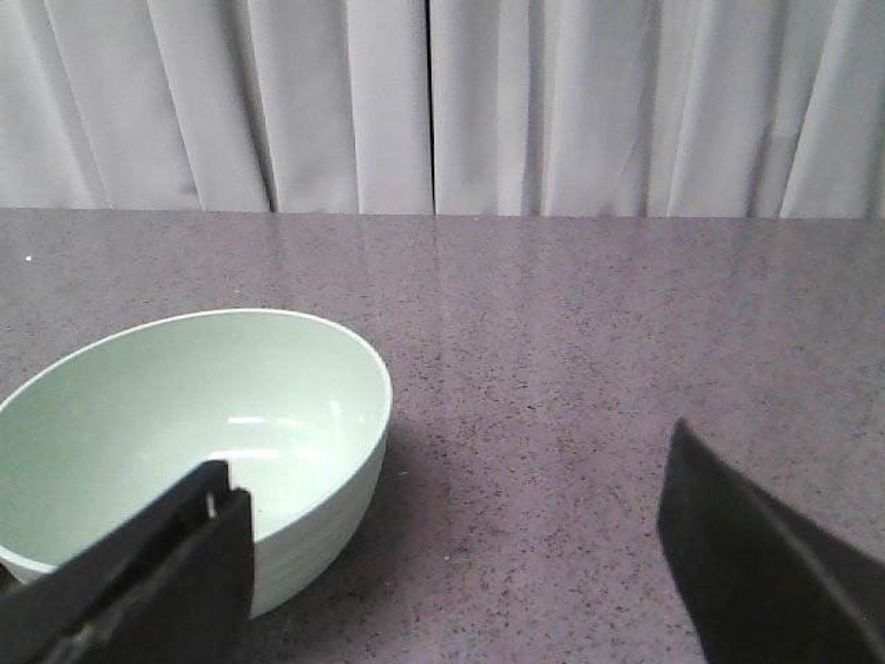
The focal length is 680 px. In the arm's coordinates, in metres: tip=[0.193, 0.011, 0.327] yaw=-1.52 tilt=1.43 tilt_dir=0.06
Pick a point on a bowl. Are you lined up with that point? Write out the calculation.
Bowl: at (281, 394)
Where the gripper would land, going straight down: below the image
Error right in the image ≈ -0.114 m
Error up in the image ≈ 0.269 m
Image right, in the arm's axes = (cos(yaw), sin(yaw)) = (cos(-1.52), sin(-1.52)) = (0.051, -0.999)
Image up, in the arm's axes = (-sin(yaw), cos(yaw)) = (0.999, 0.051)
Move = error right × image right + error up × image up = -0.114 × (0.051, -0.999) + 0.269 × (0.999, 0.051) = (0.263, 0.128) m
Target = tip + move = (0.193, 0.011) + (0.263, 0.128) = (0.456, 0.139) m
Length of the move = √(0.263² + 0.128²) = 0.292 m
Lined up (within 0.02 m)? 0.292 ≥ 0.02, so no
